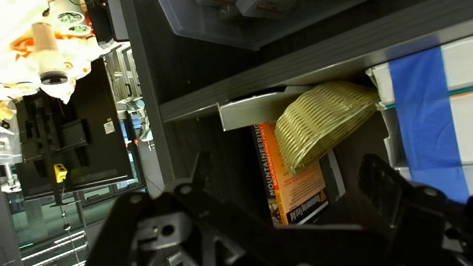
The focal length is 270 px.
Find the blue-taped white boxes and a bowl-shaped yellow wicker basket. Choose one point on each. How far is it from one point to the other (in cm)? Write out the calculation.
Blue-taped white boxes: at (428, 114), depth ≈ 28.5 cm
Bowl-shaped yellow wicker basket: at (321, 118), depth ≈ 31.4 cm
Gap across the image ≈ 10.3 cm
Depth gap = 31.4 − 28.5 = 2.9 cm
Total distance = √(gap across the image² + depth gap²) = √(10.3² + 2.9²) = 10.7 cm
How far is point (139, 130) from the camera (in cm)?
398.1
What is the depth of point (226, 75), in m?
0.525
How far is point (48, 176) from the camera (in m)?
2.200
